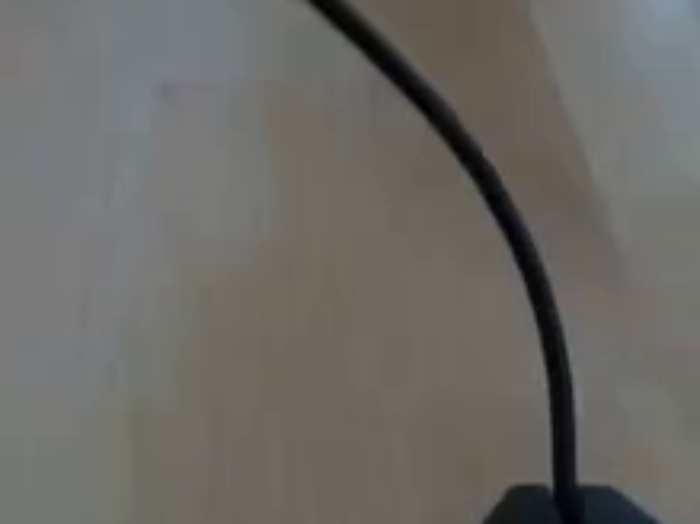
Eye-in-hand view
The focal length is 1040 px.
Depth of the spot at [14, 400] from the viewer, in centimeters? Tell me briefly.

It's about 15.8 centimeters away.

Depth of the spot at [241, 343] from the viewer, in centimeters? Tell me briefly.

It's about 16.9 centimeters away.

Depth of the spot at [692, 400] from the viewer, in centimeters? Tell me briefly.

It's about 16.4 centimeters away.

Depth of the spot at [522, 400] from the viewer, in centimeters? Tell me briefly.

It's about 16.3 centimeters away.

